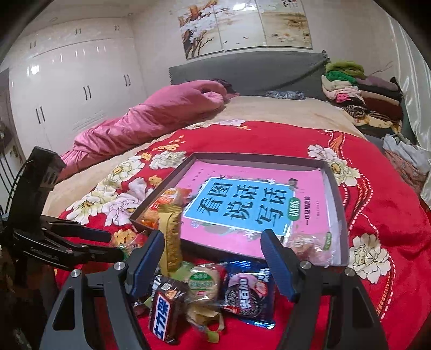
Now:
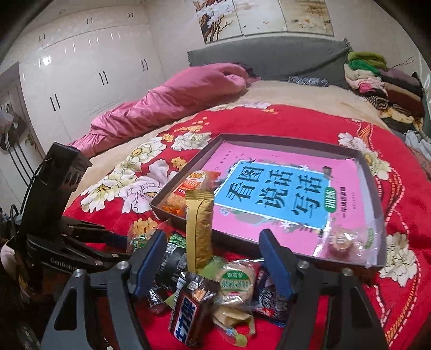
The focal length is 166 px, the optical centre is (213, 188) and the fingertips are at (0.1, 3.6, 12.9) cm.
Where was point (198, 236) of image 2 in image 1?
[169, 243]
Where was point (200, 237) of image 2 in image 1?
[170, 244]
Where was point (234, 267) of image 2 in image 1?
[200, 270]
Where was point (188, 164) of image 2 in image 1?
[163, 182]
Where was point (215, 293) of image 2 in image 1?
[185, 293]
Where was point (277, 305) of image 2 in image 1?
[241, 303]
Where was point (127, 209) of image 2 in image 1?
[109, 222]
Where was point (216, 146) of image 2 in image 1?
[189, 164]
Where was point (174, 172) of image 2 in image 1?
[151, 189]
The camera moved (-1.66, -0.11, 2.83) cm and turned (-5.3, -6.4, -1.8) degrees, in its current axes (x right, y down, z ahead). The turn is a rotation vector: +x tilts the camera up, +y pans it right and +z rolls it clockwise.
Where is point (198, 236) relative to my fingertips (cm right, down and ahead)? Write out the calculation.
In image 1: (169, 243)
Lens distortion: too large to triangulate
Estimated depth: about 14.3 cm
Right of the camera: about -1.3 cm
Down from the camera: about 4.3 cm
From the fingertips = (right, down, depth) - fingertips = (-1.3, 4.3, 14.3) - (0.1, 3.6, 12.9) = (-1.4, 0.7, 1.4) cm
Would the fingertips close on that exact spot? maybe
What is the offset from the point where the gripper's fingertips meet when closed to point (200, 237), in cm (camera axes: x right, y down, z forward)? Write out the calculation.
In image 1: (170, 244)
Lens distortion: too large to triangulate
Estimated depth: about 14.3 cm
Right of the camera: about -1.2 cm
Down from the camera: about 4.4 cm
From the fingertips = (right, down, depth) - fingertips = (-1.2, 4.4, 14.3) - (0.1, 3.6, 12.9) = (-1.3, 0.8, 1.4) cm
Would the fingertips close on that exact spot? maybe
